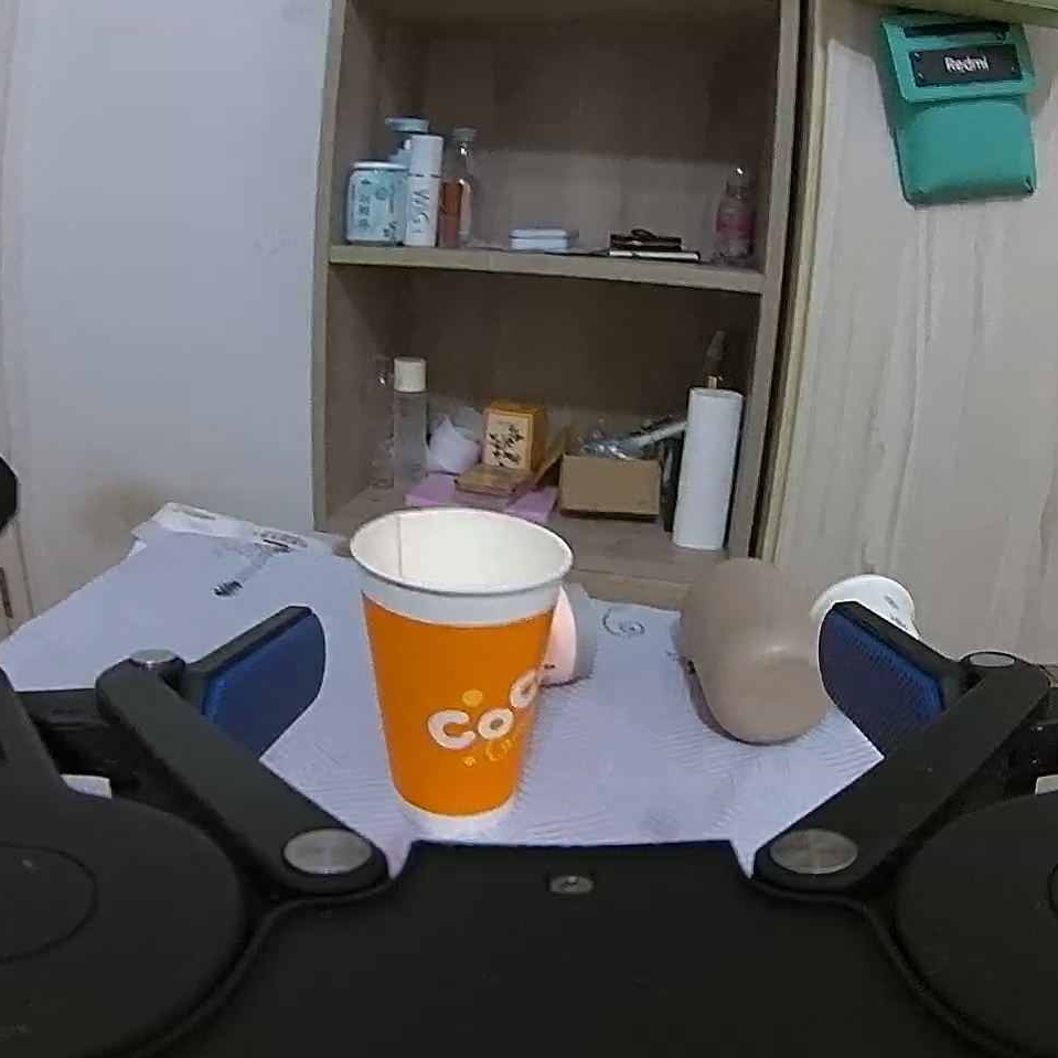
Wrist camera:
[request] To set a block down between the orange paper cup at (462, 675) and the brown cup at (749, 663) in the image, which side of the orange paper cup at (462, 675) should it go on, right or left?
(A) left (B) right
[reply] (B) right
[request] Which direction, right or left as seen in the image, should the brown cup at (749, 663) be nudged to get it closer to the pink cup at (576, 637)?
(A) left (B) right
[reply] (A) left
